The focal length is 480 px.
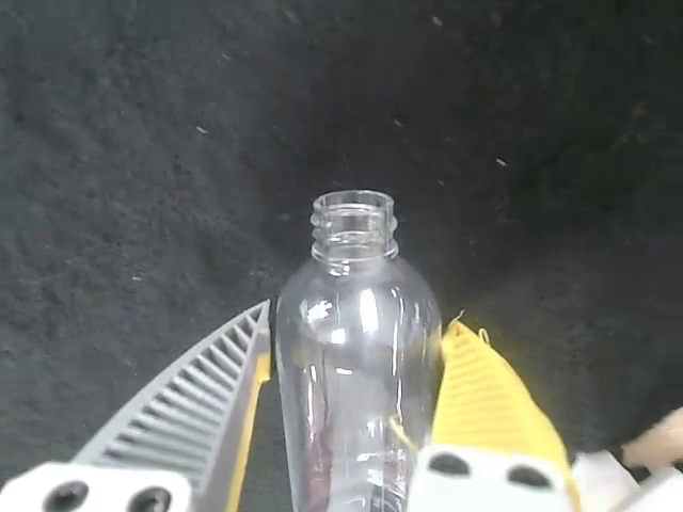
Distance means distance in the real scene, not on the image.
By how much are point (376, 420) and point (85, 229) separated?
96 mm

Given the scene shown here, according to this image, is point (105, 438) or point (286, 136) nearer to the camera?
point (105, 438)

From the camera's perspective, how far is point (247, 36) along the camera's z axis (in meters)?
0.12

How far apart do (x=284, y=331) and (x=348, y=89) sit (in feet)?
0.20

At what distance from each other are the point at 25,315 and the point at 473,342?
134 mm

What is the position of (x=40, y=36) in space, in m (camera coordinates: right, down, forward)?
(-0.071, -0.053, 0.120)

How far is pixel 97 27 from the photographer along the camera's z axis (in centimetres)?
11.9

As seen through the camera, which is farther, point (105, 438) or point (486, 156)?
point (486, 156)

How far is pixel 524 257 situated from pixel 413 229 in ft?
0.11

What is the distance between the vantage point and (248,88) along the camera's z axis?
0.12 m

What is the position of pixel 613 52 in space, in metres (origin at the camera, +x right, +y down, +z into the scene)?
(0.067, -0.047, 0.115)

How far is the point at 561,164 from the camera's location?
0.13m

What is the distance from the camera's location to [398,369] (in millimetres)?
109

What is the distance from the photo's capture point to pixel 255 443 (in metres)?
0.17

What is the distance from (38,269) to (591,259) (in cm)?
16.0

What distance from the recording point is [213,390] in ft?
0.32

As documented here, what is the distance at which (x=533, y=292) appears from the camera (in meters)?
0.14

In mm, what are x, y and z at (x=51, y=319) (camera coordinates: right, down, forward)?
(-86, 22, 152)

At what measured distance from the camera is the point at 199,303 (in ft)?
0.48

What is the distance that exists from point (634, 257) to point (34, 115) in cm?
16.6
